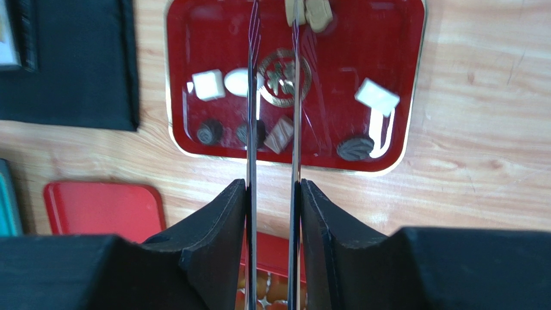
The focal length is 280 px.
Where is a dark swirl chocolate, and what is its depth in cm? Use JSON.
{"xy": [354, 149], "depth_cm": 27.0}
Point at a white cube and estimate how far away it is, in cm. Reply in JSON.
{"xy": [373, 96], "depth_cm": 26.0}
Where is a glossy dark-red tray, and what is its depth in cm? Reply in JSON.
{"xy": [366, 48], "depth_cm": 25.4}
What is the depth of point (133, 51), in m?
0.307
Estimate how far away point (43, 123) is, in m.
0.351
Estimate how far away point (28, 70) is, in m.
0.338
